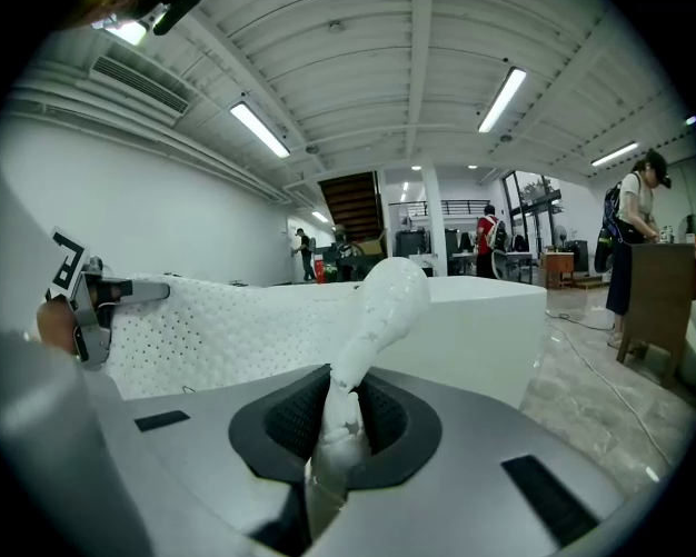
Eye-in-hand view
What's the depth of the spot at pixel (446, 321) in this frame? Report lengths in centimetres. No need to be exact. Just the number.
41
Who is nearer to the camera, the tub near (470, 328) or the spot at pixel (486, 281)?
tub near (470, 328)
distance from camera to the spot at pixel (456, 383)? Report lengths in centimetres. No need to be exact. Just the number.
41
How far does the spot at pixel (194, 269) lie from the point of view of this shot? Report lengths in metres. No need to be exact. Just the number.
1.95
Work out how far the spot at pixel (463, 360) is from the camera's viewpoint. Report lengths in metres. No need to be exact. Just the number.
0.40
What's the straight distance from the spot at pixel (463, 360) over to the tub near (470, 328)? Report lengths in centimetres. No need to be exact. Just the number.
10
